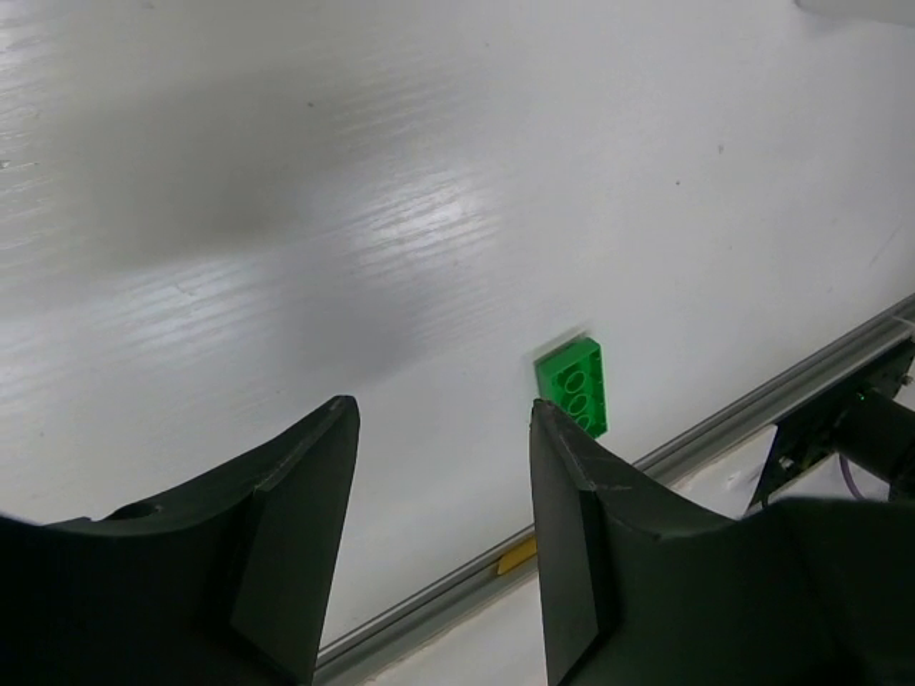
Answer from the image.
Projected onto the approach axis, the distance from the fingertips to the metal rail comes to 1.0 cm.
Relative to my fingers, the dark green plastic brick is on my right.
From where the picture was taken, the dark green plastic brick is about 27.2 cm away.
